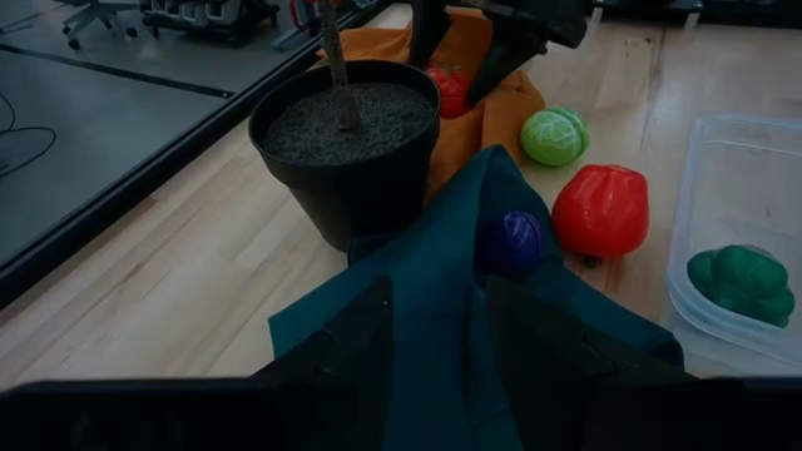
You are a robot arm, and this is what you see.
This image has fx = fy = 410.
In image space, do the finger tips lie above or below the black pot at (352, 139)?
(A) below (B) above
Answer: (A) below
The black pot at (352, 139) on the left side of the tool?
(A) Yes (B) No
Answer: (A) Yes
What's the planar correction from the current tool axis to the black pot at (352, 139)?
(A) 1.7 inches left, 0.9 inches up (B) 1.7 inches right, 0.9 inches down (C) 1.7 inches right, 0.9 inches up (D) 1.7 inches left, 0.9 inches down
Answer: (A) 1.7 inches left, 0.9 inches up
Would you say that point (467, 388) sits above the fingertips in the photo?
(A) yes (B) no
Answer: (B) no
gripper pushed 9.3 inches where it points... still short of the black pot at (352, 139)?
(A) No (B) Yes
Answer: (A) No
